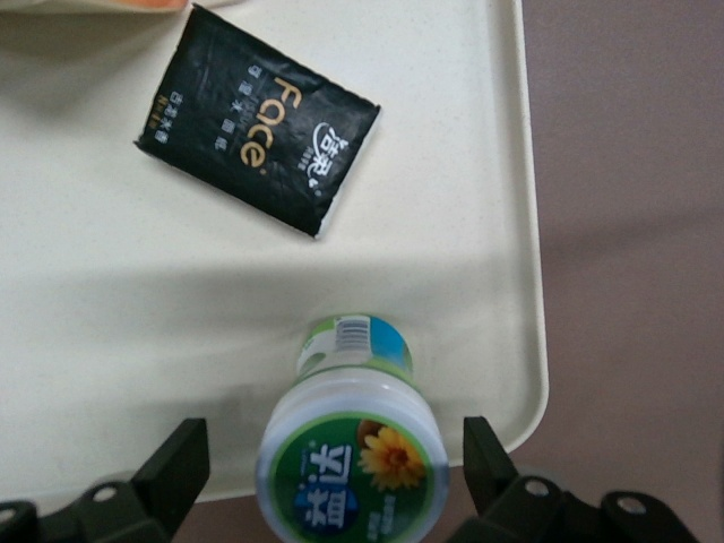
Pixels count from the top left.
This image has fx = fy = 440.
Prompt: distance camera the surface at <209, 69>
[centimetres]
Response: 15.0

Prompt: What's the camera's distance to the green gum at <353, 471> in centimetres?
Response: 12.4

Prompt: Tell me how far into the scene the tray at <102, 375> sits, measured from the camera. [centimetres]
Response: 20.0

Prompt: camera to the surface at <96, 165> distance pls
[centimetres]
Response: 18.2

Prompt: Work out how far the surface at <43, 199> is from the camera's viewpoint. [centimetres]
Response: 18.5

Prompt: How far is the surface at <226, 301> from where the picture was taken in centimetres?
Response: 19.4

